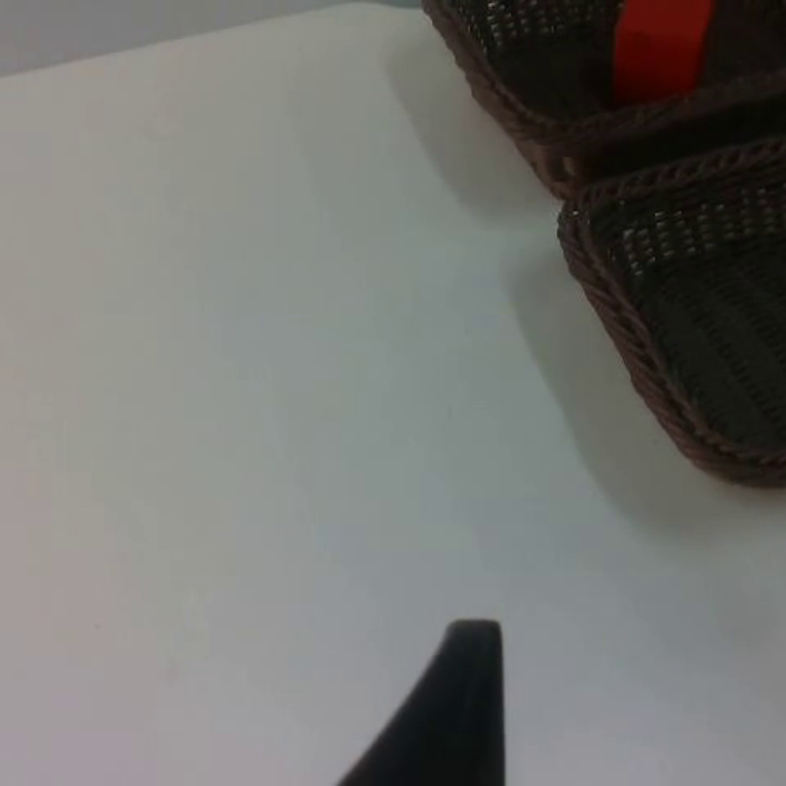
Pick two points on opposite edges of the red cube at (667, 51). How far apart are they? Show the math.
True span ~ 5.1 cm
Endpoints: (614, 51), (703, 51)
Span in pixels = 703 - 614 = 89 px
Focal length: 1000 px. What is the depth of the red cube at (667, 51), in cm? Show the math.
Depth = focal length * true span / span in pixels = 1000 * 5.1 / 89 = 57.3 cm
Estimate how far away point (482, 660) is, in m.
0.102
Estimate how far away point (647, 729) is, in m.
0.396
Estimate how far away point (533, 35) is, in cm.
65.6
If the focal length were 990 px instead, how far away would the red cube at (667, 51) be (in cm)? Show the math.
Depth = focal length * true span / span in pixels = 990 * 5.1 / 89 = 56.7 cm
